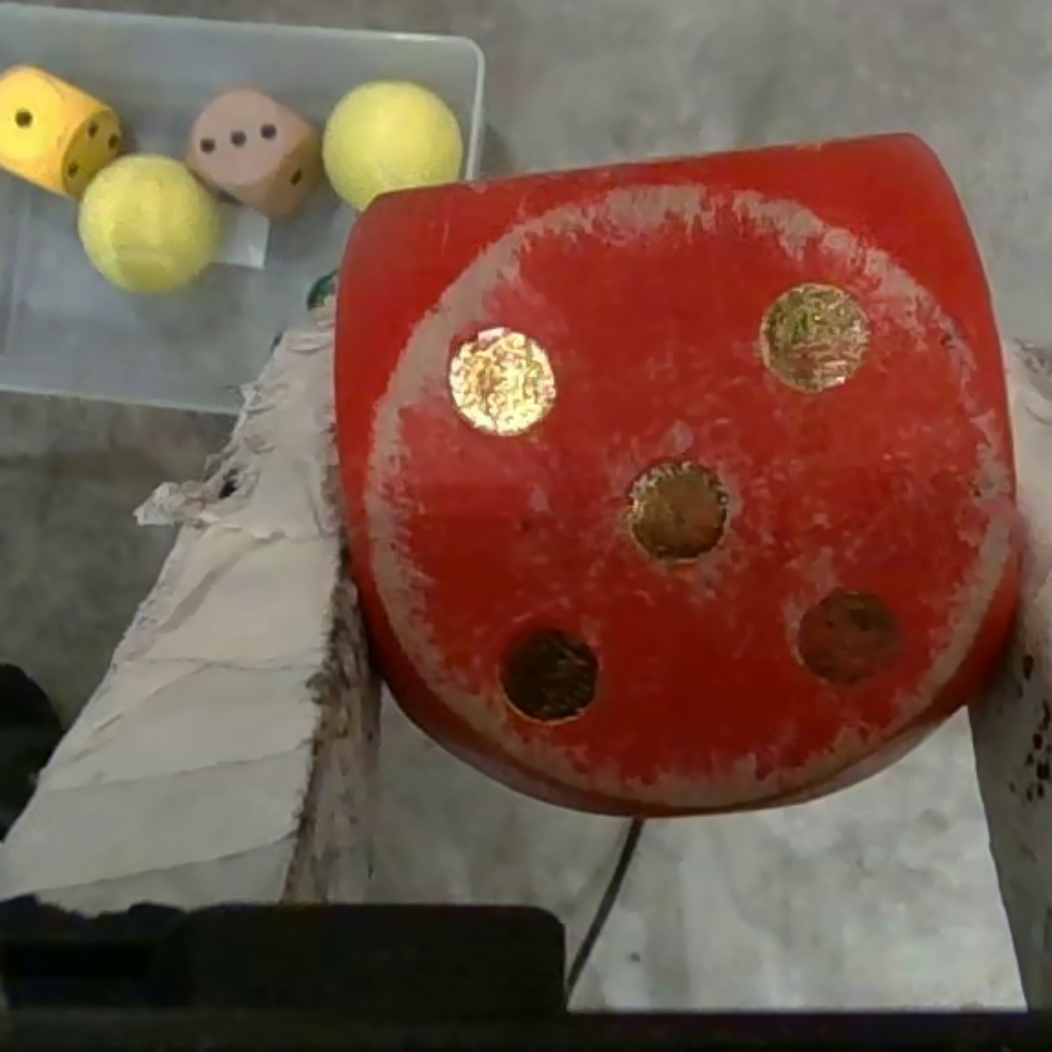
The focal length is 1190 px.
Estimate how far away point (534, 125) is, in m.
0.601
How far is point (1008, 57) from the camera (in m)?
0.589
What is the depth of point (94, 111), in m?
0.575
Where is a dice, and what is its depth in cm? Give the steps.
Location: (256, 138)
Edge pixels: (201, 114), (314, 190)
Size in the image = sqrt((314 - 201)^2 + (190 - 114)^2) = 136 px
True size: about 6.3 cm
Distance = focal length * true size / size in the image = 1190 * 6.3 / 136 = 55.1 cm
